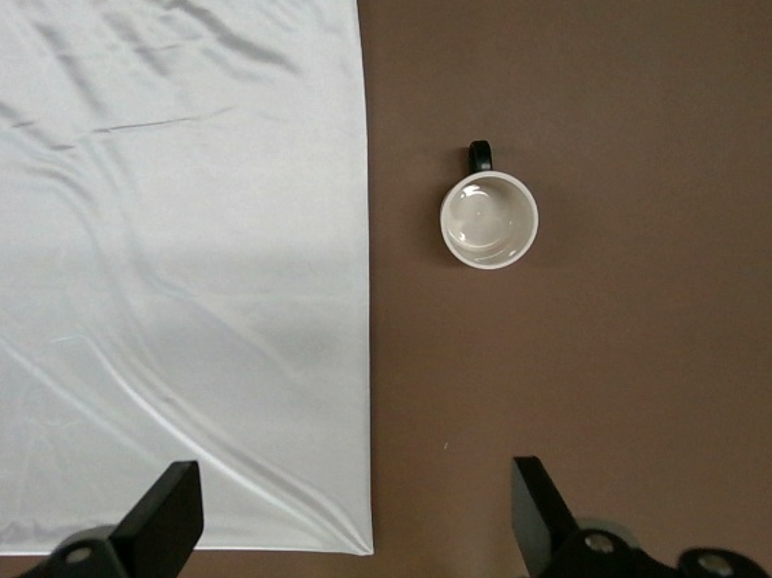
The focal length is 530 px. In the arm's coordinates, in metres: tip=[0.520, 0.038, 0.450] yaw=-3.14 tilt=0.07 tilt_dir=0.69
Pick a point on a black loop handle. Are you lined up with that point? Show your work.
Black loop handle: at (478, 149)
Where the gripper would land: (399, 263)
Error right in the image ≈ 0.082 m
Error up in the image ≈ 0.124 m
Image right, in the arm's axes = (cos(yaw), sin(yaw)) = (cos(-3.14), sin(-3.14)) = (-1.000, -0.002)
Image up, in the arm's axes = (-sin(yaw), cos(yaw)) = (0.002, -1.000)
Move = error right × image right + error up × image up = 0.082 × (-1.000, -0.002) + 0.124 × (0.002, -1.000) = (-0.082, -0.124) m
New position = tip + move = (0.520, 0.038) + (-0.082, -0.124) = (0.438, -0.086) m
Length of the move = √((-0.082)² + (-0.124)²) = 0.149 m
Lined up (within 0.02 m)? 0.149 ≥ 0.02, so no
